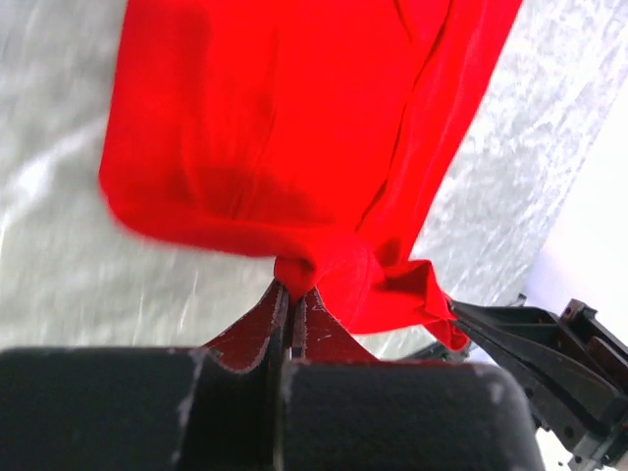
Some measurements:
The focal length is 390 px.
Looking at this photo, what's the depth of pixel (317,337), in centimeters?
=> 8.7 centimeters.
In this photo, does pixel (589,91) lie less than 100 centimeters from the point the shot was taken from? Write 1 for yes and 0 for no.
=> 1
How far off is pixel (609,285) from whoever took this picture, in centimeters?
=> 62.2 centimeters.
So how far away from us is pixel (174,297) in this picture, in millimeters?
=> 244 millimeters.
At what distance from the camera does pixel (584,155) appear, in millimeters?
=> 587 millimeters.
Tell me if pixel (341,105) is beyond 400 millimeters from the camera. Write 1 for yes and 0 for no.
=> 0
